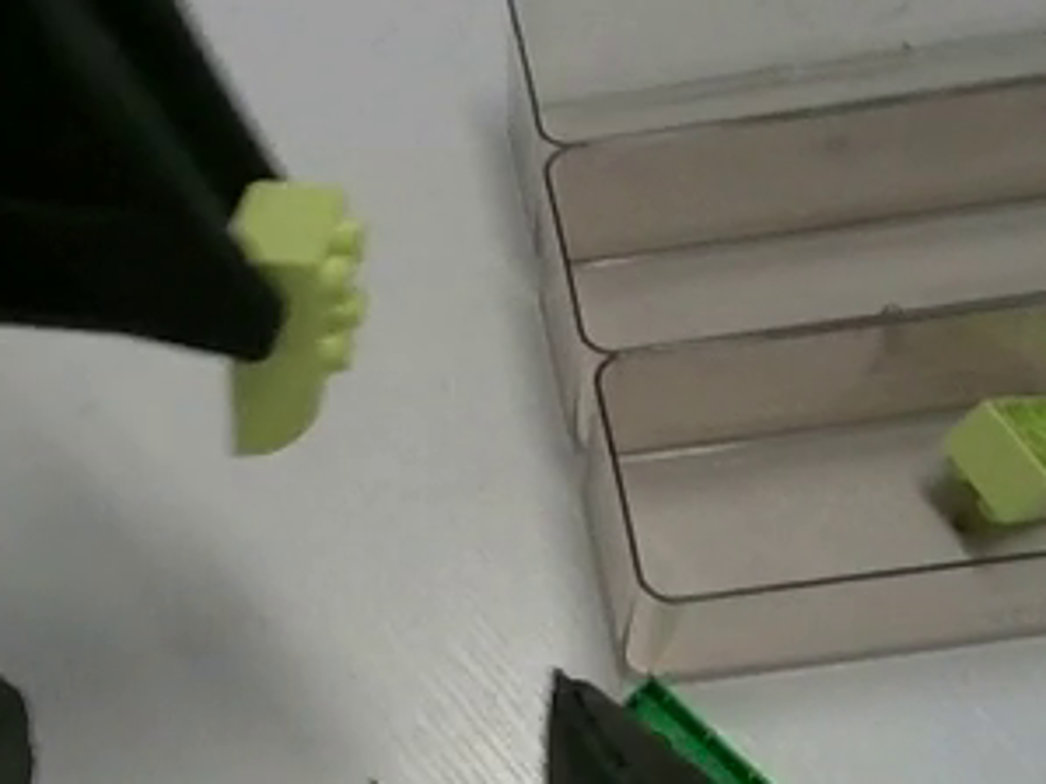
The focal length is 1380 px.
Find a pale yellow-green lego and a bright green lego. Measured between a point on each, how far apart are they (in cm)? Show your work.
Pale yellow-green lego: at (299, 232), depth ≈ 26.3 cm
Bright green lego: at (1030, 460), depth ≈ 39.0 cm
Offset in the image plane ≈ 20.8 cm
Depth offset = 39.0 − 26.3 = 12.7 cm
Total distance = √(offset in the image plane² + depth offset²) = √(20.8² + 12.7²) = 24.4 cm
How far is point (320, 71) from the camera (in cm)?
53.2
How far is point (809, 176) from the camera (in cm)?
47.0
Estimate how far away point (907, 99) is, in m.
0.451
